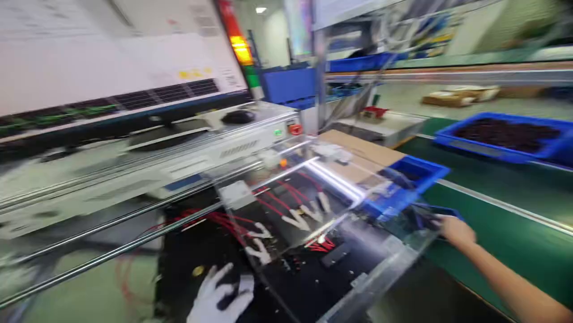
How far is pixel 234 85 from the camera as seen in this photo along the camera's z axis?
1.191 ft

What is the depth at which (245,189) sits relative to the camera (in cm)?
28.1

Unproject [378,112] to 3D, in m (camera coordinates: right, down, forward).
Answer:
(0.594, -0.460, 0.939)

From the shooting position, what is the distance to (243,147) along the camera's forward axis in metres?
0.35

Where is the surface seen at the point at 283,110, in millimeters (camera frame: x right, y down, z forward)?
(-17, -213, 418)

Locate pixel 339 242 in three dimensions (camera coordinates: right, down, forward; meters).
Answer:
(0.153, 0.310, 0.425)

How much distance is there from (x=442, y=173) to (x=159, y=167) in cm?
88.1

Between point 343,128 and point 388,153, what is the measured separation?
0.40 meters

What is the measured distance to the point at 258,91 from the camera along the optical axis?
436 mm

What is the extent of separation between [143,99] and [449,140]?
1351 millimetres

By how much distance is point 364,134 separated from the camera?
856 mm

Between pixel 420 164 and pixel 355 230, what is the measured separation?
41.9cm

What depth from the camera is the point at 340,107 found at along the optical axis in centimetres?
101.1

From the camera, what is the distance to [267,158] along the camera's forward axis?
36.9cm

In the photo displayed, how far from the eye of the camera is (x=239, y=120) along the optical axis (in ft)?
1.25

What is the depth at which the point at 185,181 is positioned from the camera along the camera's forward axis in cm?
31.6
